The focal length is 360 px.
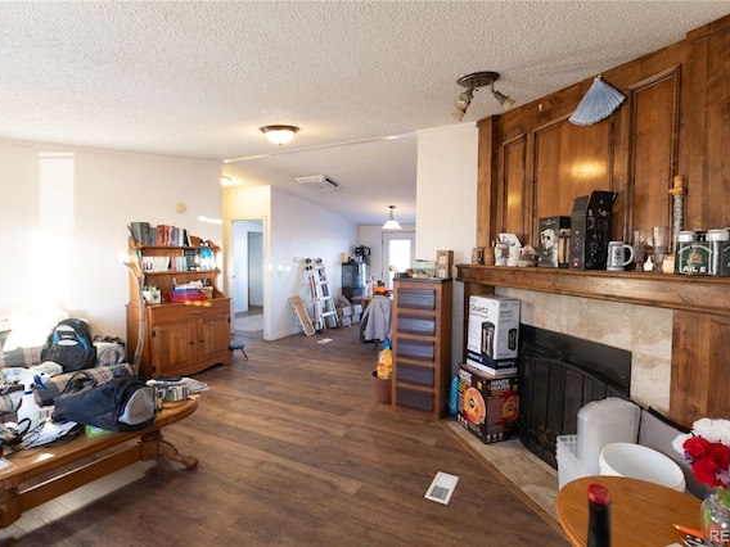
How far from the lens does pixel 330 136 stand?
12.3 ft

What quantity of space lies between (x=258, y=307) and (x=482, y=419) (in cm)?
739

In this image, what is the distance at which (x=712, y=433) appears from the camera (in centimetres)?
99

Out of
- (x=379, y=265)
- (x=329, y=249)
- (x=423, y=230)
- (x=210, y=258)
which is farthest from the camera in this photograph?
(x=379, y=265)

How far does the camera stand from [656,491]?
49.6 inches

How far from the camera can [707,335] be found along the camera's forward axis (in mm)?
1522

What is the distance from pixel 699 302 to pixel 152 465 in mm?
3348

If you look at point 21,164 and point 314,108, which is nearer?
point 314,108

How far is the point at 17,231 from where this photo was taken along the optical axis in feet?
12.7

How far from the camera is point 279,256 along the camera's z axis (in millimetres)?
6375

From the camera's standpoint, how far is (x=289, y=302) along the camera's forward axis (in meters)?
6.67

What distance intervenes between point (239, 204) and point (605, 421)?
6168 mm

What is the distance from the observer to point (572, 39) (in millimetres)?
1863

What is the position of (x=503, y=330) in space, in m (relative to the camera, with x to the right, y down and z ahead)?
(1.09, 0.45, 2.80)

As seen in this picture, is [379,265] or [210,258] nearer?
[210,258]

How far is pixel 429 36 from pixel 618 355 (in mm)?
2101

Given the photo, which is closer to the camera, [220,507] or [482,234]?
[220,507]

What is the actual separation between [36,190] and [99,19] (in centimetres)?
303

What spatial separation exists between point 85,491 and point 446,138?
3.82 metres

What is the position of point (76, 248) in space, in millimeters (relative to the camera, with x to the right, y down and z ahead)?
(-3196, -279, 4178)

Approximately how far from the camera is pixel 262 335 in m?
6.44

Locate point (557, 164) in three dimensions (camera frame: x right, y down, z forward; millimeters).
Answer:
(1341, -756, 2456)

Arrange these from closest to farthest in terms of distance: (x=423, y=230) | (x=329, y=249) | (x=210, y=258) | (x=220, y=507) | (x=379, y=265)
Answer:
(x=220, y=507) → (x=423, y=230) → (x=210, y=258) → (x=329, y=249) → (x=379, y=265)
